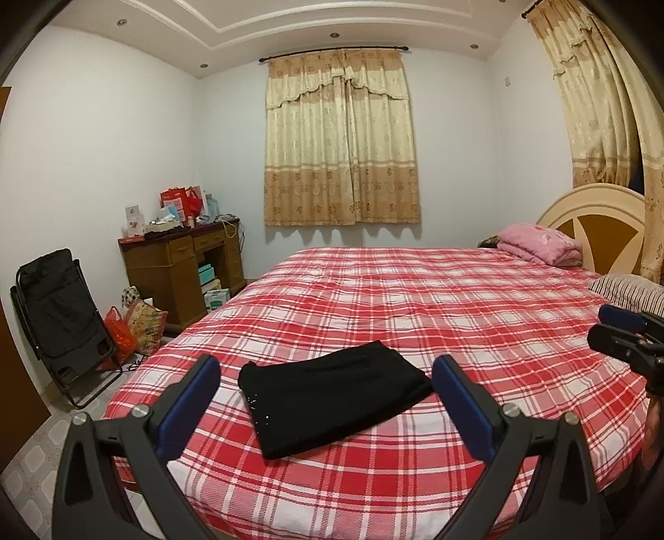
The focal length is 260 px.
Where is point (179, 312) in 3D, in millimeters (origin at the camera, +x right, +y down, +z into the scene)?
(-1088, 215, 1674)

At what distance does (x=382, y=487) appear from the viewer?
23.3cm

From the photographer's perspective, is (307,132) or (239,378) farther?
(307,132)

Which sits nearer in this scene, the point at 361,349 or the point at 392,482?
the point at 392,482

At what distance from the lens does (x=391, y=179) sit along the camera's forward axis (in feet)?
7.26

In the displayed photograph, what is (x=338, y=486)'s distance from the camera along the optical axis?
23.8cm

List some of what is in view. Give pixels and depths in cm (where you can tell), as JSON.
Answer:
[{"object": "black folding chair", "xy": [62, 316]}, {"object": "pink folded blanket", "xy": [540, 249], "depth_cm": 107.7}, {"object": "striped pillow", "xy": [627, 291]}, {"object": "cluttered wooden desk", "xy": [183, 266], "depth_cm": 171.7}]

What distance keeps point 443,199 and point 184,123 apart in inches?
115.93

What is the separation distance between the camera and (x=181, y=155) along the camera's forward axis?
2.22m

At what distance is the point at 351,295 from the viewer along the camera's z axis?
2.707ft

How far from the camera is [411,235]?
2386 millimetres

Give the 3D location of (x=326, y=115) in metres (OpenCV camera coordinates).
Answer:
(0.024, -1.643, 2.103)

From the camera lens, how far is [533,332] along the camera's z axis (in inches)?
19.29

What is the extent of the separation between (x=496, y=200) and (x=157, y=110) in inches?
141.48

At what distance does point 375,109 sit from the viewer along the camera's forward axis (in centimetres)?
201.4

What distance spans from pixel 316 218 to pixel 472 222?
1.59 m

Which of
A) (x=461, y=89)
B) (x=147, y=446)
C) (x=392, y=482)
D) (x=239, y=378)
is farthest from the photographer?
(x=461, y=89)

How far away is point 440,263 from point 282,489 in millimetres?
1223
